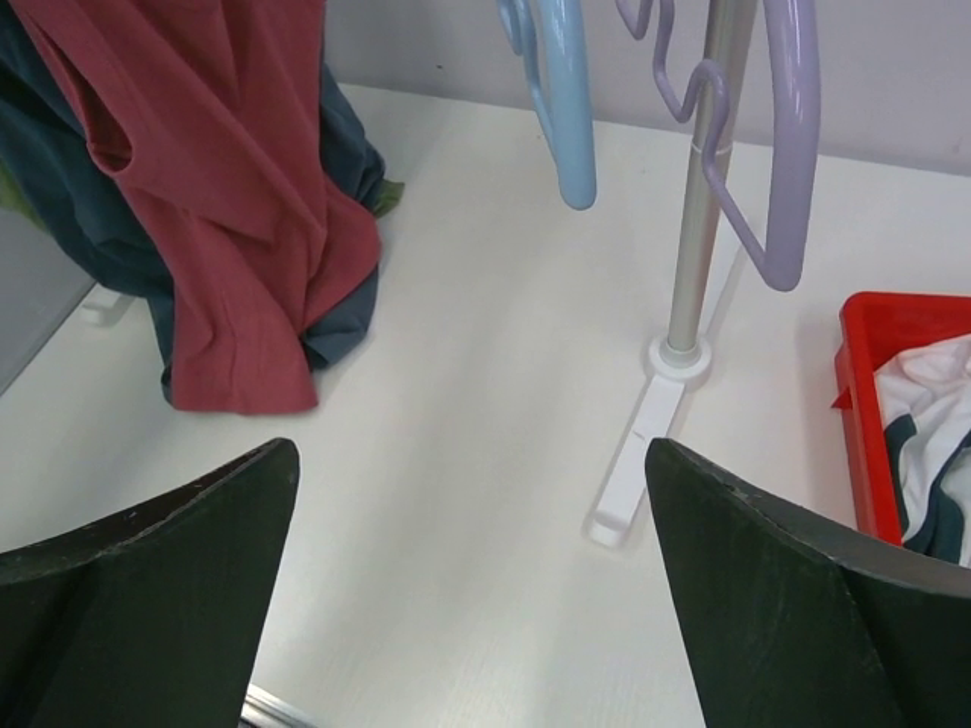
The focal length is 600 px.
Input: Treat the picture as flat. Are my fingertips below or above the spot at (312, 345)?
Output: The fingertips appear below the spot at (312, 345) in the picture.
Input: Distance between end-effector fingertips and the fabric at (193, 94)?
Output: 399 mm away.
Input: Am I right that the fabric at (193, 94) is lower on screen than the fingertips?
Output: No.
